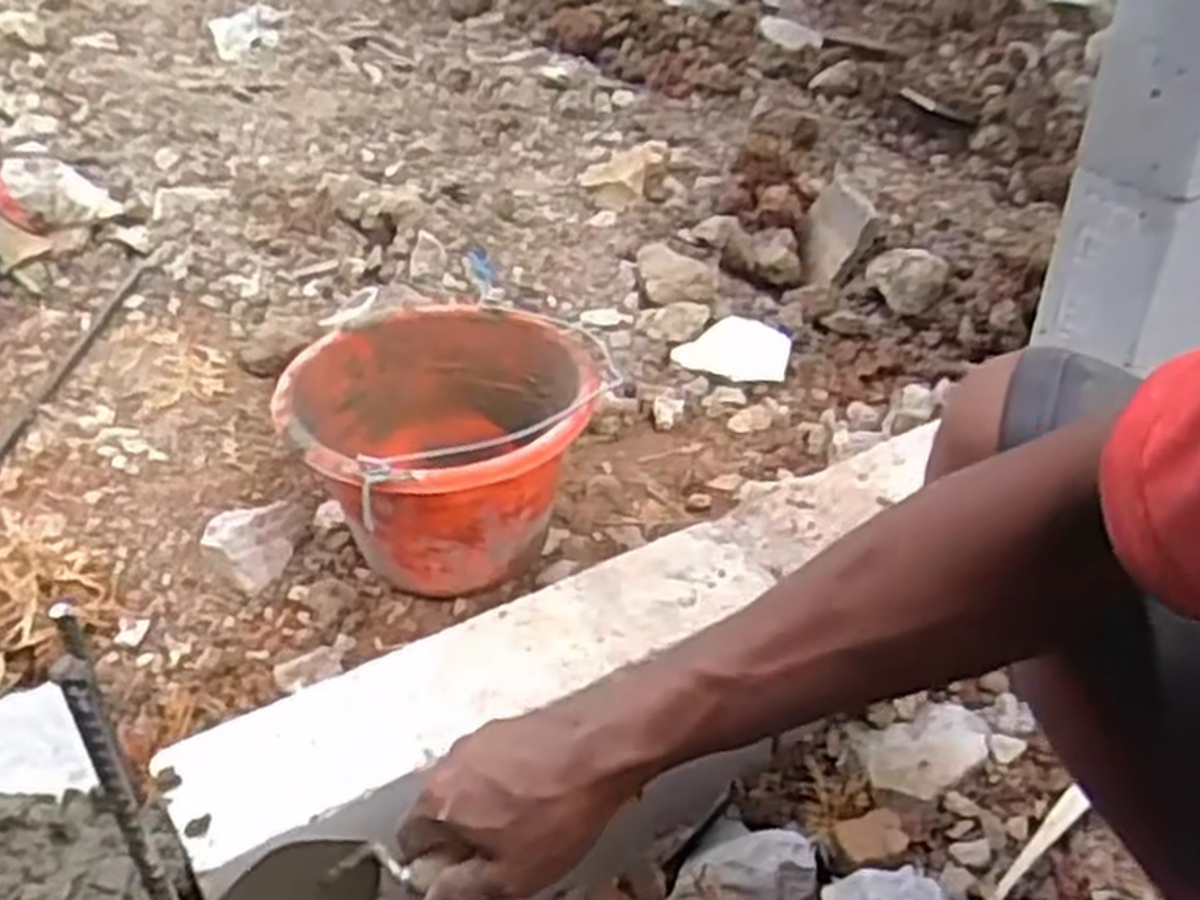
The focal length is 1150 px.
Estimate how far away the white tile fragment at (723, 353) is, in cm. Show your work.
Edge pixels: (672, 349), (785, 377)
Actual span ~ 12.2 cm
Span in pixels = sqrt((785 - 672)**2 + (377 - 349)**2) = 116 px
Distance from the camera = focal length * actual span / span in pixels = 1150 * 12.2 / 116 = 120.9 cm
